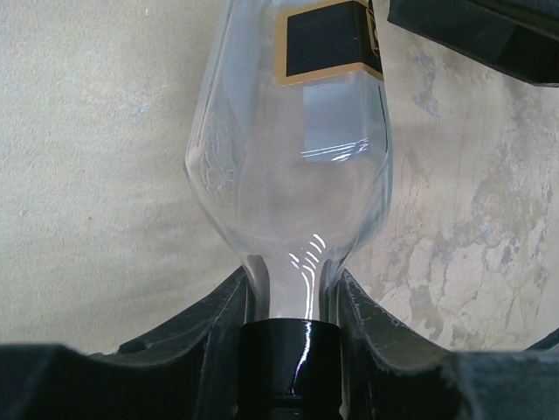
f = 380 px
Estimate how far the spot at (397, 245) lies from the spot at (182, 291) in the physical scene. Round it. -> Looks like 6 in.
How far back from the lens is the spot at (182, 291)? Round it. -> 8 in, roughly.
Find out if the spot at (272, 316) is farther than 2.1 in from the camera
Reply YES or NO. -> YES
